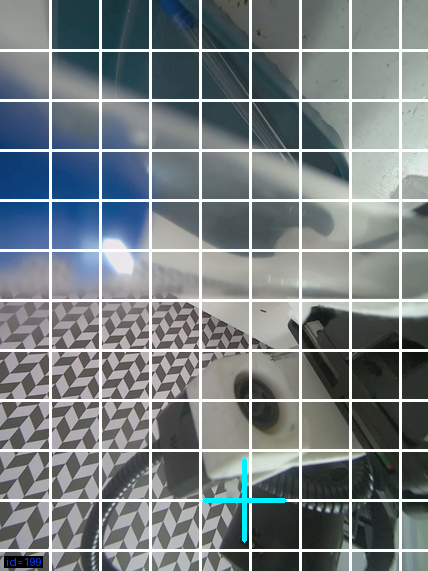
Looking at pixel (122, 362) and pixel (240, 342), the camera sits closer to pixel (122, 362).
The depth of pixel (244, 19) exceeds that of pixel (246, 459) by 11.9 centimetres.
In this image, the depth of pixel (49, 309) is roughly 51.6 centimetres.
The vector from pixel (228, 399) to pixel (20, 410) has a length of 51.5 centimetres.
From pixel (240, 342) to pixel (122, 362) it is 27.8 centimetres.
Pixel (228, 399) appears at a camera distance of 7.5 centimetres.
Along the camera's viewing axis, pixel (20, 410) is 42.9 centimetres out.
